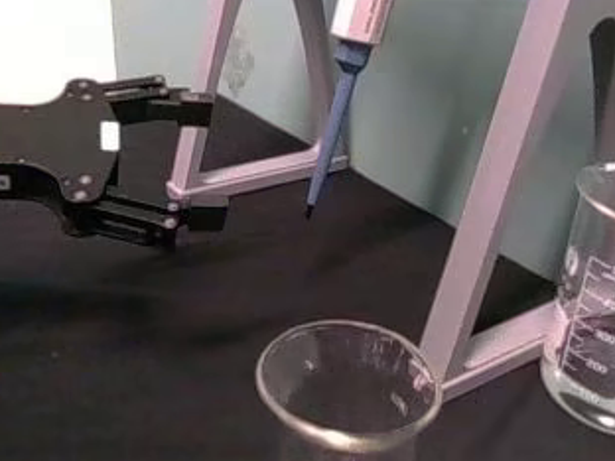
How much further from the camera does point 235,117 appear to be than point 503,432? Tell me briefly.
Around 408 millimetres, I think.
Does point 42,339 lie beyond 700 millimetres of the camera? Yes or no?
No.
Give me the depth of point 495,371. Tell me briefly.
Depth: 427 millimetres.
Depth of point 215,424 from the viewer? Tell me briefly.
Somewhere near 383 millimetres.
